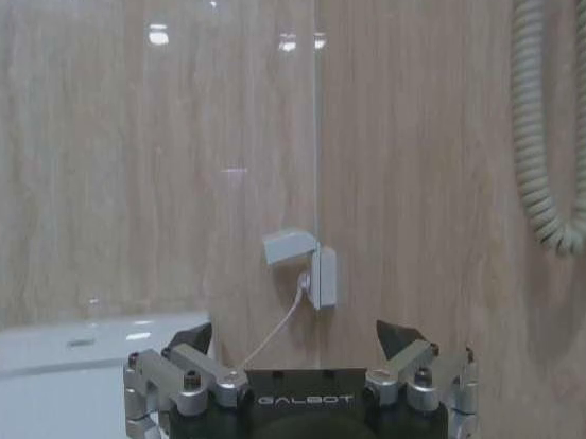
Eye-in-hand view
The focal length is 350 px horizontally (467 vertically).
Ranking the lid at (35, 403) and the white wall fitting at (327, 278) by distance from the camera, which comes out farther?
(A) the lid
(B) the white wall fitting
B
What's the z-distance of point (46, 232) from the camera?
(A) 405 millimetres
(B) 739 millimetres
B
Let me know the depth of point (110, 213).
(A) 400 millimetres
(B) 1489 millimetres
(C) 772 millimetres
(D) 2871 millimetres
C
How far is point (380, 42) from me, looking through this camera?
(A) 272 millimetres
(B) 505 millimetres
B
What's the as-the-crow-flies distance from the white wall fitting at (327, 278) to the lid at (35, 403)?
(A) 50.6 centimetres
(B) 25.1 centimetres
A
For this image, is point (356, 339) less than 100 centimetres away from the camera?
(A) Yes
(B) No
A
